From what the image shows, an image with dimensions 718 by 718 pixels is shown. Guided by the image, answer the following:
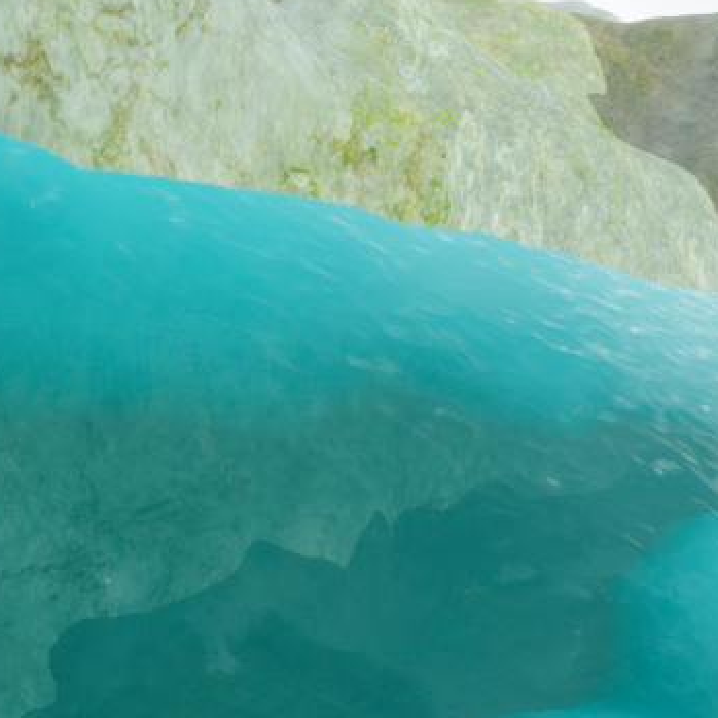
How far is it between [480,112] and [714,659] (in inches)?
857

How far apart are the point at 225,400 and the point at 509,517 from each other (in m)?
12.6

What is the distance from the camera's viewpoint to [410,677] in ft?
64.6

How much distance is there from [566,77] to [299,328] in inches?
1057

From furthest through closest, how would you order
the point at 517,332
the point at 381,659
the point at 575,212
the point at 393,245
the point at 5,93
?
1. the point at 575,212
2. the point at 517,332
3. the point at 393,245
4. the point at 381,659
5. the point at 5,93

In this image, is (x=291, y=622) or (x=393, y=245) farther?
(x=393, y=245)

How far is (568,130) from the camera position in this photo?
3160cm

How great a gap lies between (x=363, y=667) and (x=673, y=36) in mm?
42838

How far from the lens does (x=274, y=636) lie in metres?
16.7

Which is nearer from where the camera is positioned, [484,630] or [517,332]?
[484,630]

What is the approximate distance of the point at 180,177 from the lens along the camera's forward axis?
817 inches

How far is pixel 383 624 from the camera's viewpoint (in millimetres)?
21083

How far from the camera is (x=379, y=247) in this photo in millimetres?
24880

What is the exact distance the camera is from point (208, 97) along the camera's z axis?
71.2 feet

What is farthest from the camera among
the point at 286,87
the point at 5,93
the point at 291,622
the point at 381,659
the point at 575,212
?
the point at 575,212

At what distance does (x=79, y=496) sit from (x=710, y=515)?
2062cm

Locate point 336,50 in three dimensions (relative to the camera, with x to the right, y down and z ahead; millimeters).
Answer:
(-1121, -11298, 27253)

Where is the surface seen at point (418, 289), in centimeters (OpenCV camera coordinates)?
(201, -236, 2558)

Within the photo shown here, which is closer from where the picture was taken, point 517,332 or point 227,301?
point 227,301

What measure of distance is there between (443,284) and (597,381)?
7.64 meters

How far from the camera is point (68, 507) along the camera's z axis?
15936 millimetres

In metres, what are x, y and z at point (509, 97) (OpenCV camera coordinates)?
(6.01, -10.65, 31.36)

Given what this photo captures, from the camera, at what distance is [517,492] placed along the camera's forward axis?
85.0ft
